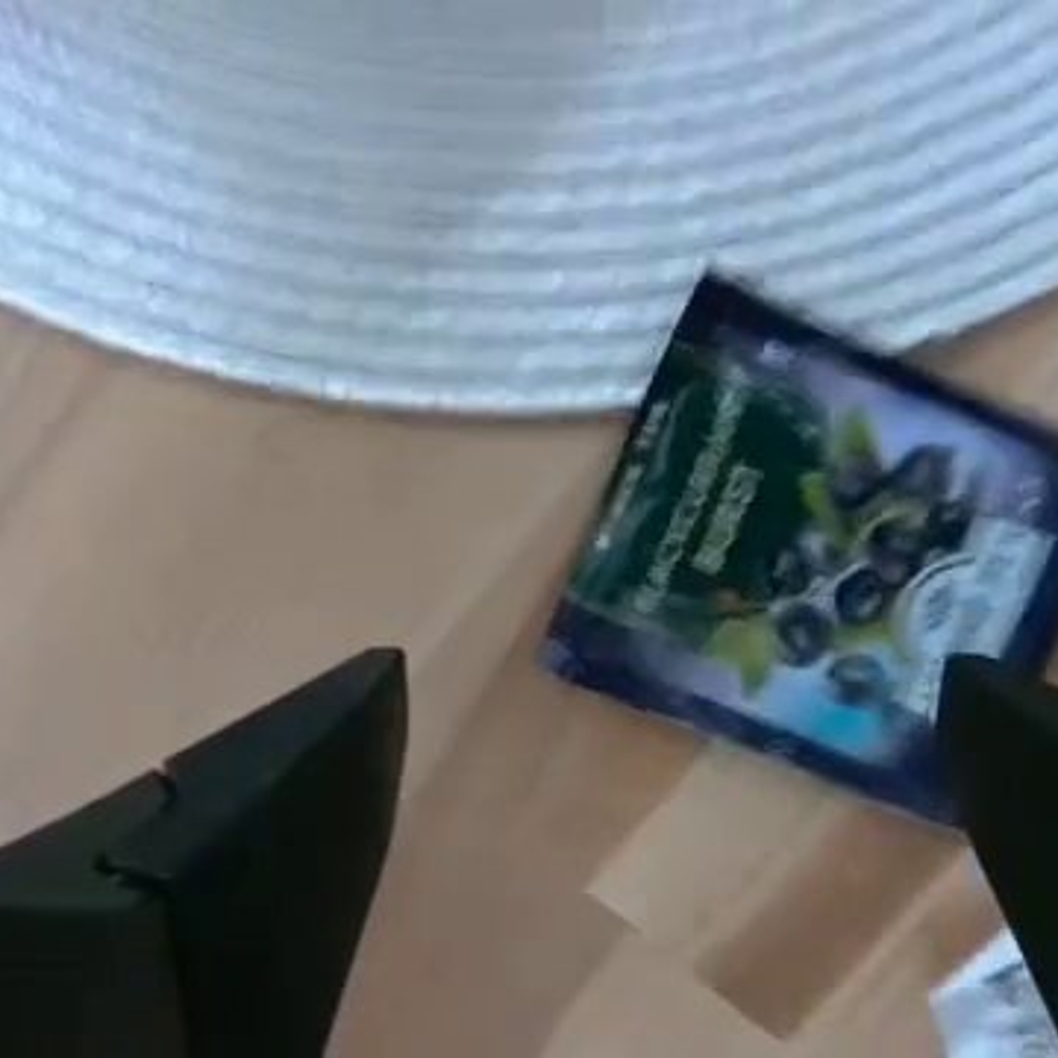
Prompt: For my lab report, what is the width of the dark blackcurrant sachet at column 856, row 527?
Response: 7.3 centimetres

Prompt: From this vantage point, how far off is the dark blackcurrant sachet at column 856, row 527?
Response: 14.6 centimetres

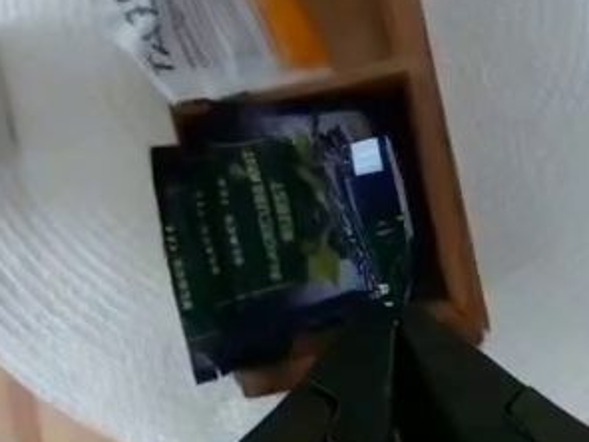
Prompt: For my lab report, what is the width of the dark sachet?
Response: 7.4 centimetres

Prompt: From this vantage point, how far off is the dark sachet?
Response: 18.3 centimetres

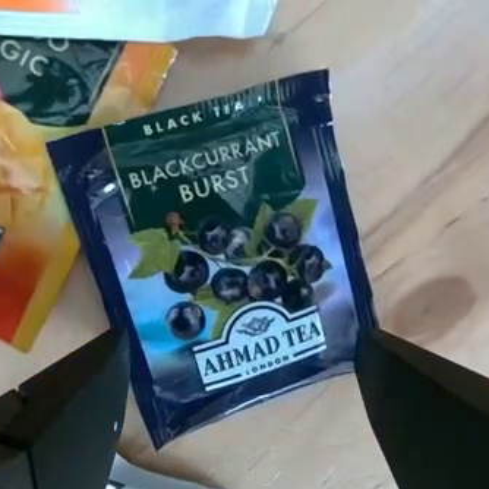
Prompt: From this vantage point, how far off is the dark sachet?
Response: 11.4 centimetres

